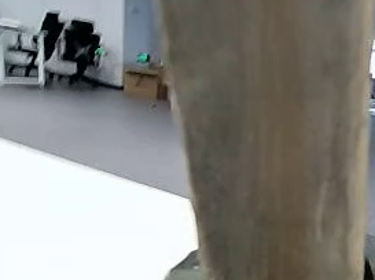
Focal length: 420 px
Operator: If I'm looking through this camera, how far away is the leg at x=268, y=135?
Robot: The depth is 57mm.
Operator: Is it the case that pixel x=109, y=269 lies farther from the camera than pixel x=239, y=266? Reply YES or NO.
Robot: YES.
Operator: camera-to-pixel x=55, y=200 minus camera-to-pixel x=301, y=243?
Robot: It's 483mm farther away.
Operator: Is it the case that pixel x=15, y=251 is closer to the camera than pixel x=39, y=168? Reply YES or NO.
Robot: YES.
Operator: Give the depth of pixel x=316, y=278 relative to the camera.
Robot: It's 57mm away.
